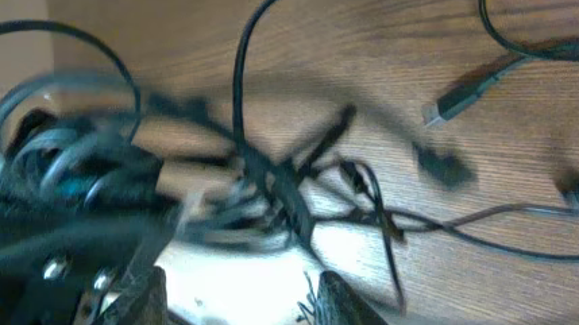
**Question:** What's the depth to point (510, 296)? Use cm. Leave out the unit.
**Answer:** 28.0

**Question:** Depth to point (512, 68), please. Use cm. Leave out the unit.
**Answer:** 25.4

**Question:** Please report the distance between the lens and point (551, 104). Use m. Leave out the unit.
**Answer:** 0.244

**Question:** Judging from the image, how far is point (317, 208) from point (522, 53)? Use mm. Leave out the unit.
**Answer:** 194

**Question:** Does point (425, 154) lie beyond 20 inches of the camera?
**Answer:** nope

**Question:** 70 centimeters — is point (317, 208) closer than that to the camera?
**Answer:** yep

